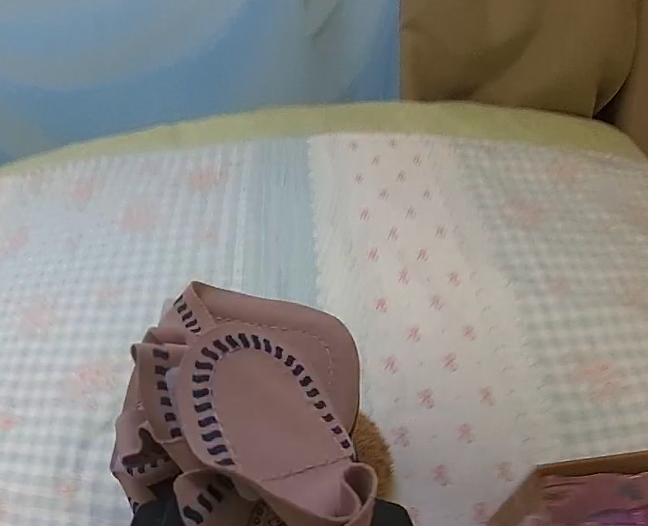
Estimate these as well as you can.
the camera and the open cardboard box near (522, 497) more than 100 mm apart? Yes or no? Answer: Yes.
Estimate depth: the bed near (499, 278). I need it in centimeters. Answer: Around 42.0 cm.
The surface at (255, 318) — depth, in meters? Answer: Around 0.122 m.
